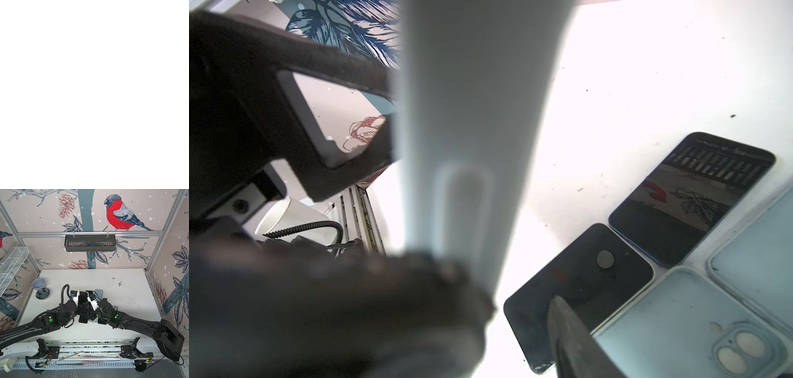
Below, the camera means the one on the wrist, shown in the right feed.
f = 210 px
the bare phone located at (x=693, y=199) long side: 148mm
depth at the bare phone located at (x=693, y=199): 213mm
